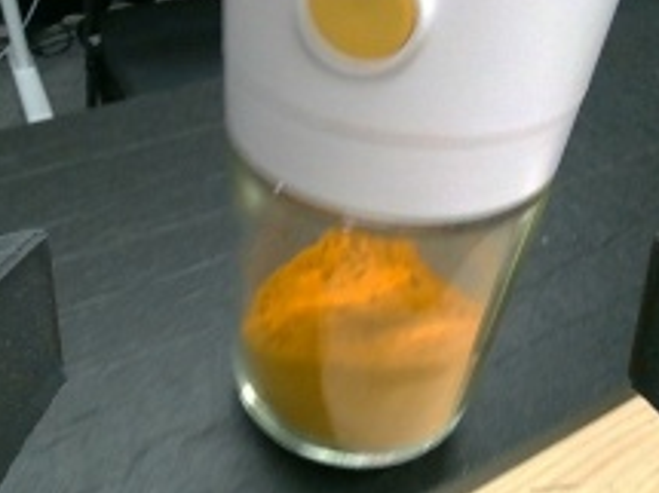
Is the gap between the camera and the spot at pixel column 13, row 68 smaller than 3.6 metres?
Yes

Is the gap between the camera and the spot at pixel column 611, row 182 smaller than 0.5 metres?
Yes

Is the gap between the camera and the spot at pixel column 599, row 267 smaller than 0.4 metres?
Yes

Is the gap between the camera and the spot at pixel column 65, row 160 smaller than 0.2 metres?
No

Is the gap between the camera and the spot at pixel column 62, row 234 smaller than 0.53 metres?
Yes

